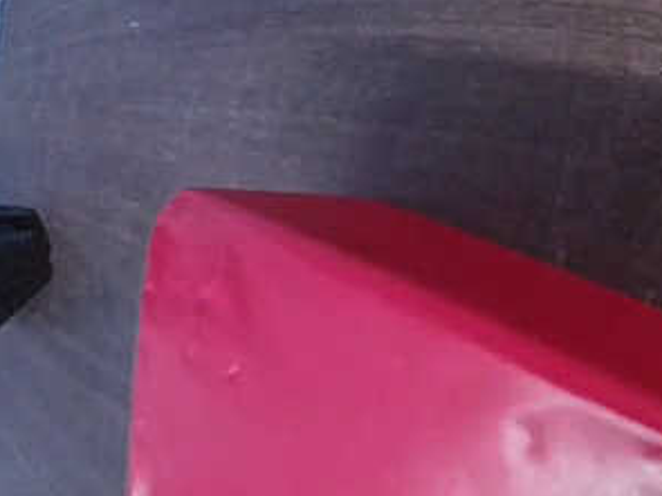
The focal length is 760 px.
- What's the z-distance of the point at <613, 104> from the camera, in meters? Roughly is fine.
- About 0.17m from the camera.
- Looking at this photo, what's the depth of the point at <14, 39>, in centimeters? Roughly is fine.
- It's roughly 52cm from the lens.
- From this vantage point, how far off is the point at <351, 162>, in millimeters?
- About 238mm from the camera.
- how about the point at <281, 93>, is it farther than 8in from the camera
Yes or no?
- yes
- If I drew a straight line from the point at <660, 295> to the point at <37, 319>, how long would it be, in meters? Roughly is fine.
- My estimate is 0.41m.
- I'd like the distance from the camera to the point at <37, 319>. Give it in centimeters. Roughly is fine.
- Looks like 47cm.
